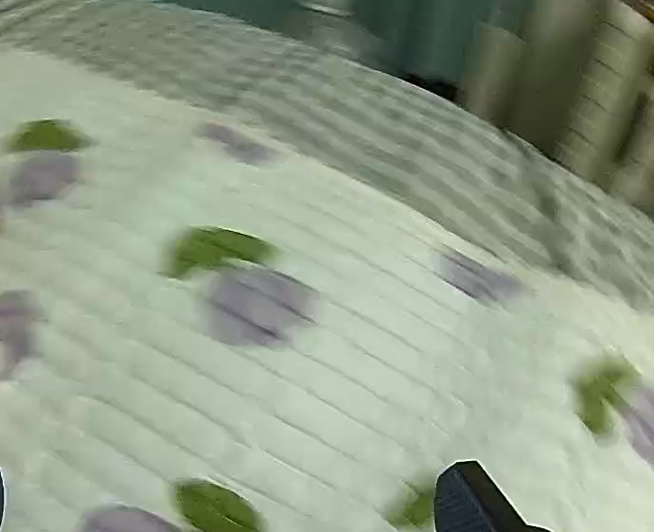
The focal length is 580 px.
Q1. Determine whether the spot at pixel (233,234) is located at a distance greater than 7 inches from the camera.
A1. Yes.

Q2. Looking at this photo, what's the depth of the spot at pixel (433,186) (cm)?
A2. About 32.0 centimetres.

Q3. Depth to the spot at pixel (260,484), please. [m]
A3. Maybe 0.204 metres.

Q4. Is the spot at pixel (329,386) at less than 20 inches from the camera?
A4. Yes.

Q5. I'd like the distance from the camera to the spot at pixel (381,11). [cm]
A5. It's 203.0 centimetres away.

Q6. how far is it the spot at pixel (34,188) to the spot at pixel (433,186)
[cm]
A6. Around 21.7 centimetres.

